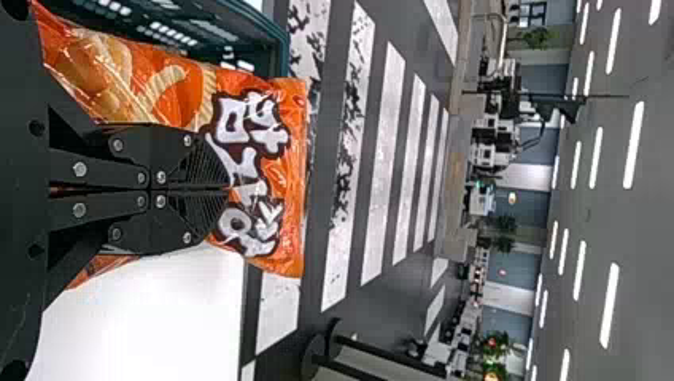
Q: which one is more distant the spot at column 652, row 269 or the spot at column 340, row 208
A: The spot at column 652, row 269.
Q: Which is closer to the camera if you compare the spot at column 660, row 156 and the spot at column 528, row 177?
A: The spot at column 660, row 156.
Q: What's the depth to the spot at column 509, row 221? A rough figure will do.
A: About 13.6 m.
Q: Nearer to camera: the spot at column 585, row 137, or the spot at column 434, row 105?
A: The spot at column 434, row 105.
